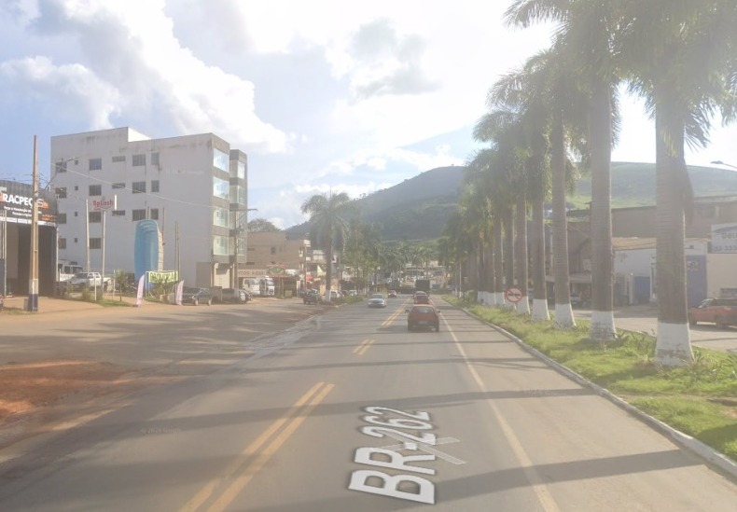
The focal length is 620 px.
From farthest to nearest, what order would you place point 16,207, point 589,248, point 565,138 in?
point 589,248 → point 16,207 → point 565,138

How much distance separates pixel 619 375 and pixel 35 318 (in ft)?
87.8

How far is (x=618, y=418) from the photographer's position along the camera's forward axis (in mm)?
10000

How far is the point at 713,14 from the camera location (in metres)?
10.1

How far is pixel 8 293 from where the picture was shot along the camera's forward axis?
42.8 metres

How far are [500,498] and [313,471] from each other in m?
1.98

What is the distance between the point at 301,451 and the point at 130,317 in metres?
28.1

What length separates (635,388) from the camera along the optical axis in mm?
12406

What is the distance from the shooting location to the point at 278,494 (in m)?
5.85

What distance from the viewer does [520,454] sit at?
7.54m

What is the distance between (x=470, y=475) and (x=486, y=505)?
923mm

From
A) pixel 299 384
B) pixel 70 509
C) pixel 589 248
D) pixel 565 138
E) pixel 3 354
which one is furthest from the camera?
pixel 589 248

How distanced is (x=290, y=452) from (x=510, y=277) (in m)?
37.5

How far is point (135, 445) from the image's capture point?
7.84 metres

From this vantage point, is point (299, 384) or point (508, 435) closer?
point (508, 435)

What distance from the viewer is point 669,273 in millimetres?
15000

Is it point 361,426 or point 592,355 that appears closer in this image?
point 361,426

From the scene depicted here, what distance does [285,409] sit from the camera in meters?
10.1

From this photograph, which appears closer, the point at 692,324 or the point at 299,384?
the point at 299,384

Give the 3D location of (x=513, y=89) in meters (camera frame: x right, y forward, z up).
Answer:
(6.95, 29.91, 8.00)

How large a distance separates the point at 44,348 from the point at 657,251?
57.7 feet

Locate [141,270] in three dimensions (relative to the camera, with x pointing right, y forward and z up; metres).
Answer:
(-19.86, 54.56, -1.31)

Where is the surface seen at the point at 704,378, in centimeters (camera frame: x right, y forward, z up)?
(704, 1306, -256)
